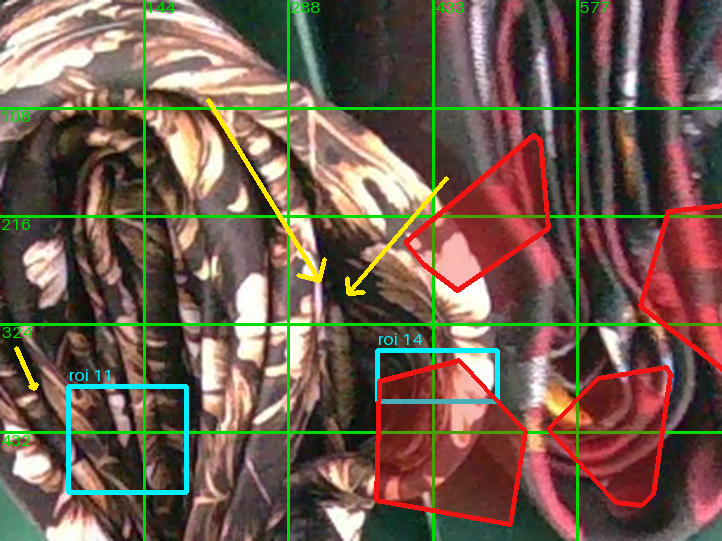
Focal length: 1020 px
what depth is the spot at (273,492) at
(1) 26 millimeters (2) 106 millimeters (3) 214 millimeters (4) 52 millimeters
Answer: 2
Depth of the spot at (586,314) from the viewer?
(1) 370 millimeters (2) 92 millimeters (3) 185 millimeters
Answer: 3
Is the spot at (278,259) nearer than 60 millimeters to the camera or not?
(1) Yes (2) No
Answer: 2
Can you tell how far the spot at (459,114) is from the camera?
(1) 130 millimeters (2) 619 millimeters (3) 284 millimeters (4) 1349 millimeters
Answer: 1
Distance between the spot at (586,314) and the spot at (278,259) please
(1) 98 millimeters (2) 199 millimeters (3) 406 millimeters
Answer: 1
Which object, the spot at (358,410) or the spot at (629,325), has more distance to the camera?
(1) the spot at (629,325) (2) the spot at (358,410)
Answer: 1
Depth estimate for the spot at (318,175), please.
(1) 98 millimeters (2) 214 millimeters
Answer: 1
